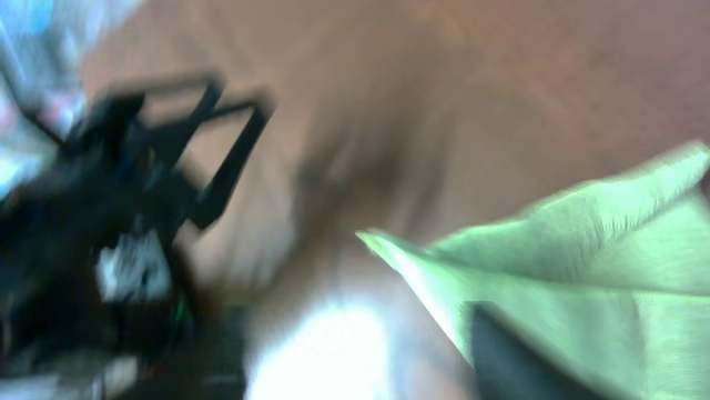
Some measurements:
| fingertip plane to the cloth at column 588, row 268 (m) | 0.153 |
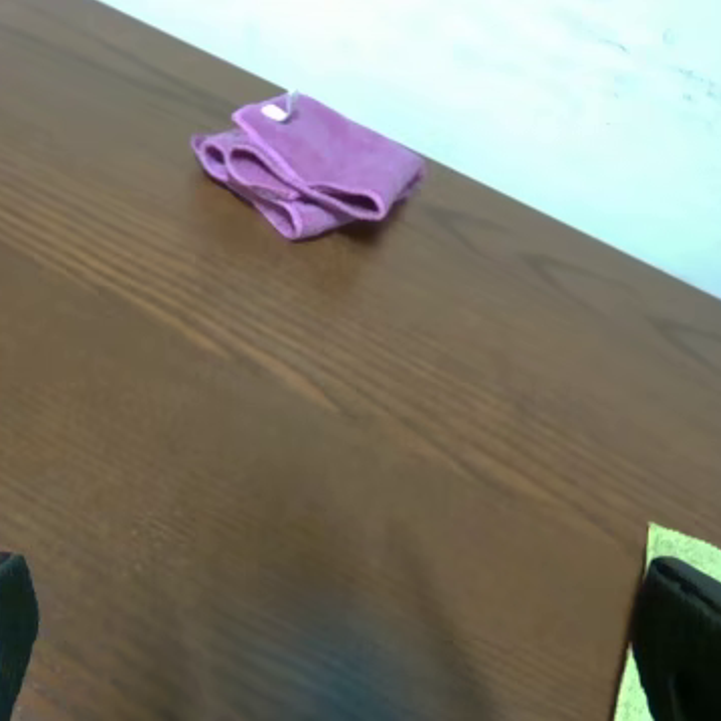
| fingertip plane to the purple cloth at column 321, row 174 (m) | 0.367 |
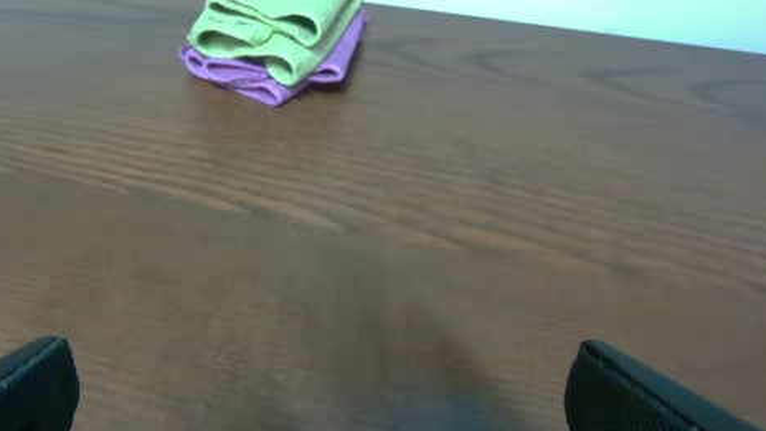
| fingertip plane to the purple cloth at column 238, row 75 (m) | 0.348 |
